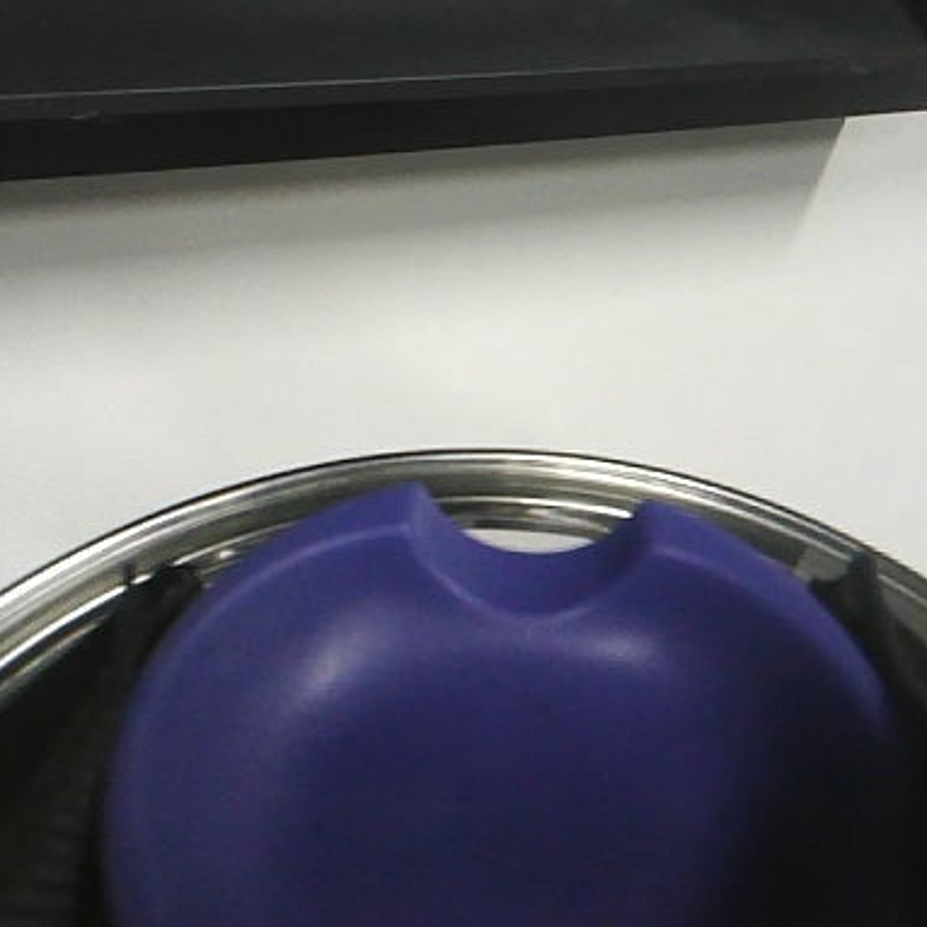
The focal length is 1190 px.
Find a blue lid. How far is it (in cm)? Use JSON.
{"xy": [410, 734], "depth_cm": 8.7}
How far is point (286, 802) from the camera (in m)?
0.082
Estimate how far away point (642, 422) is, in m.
0.486
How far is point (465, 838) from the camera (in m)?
0.085
